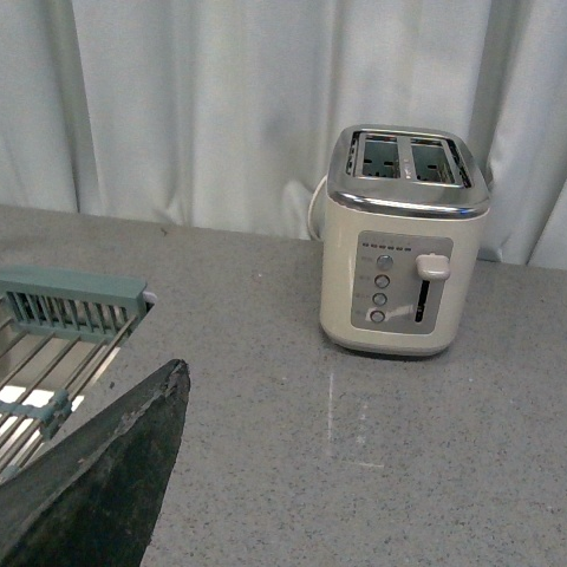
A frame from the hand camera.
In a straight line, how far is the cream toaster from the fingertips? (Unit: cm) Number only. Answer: 31.4
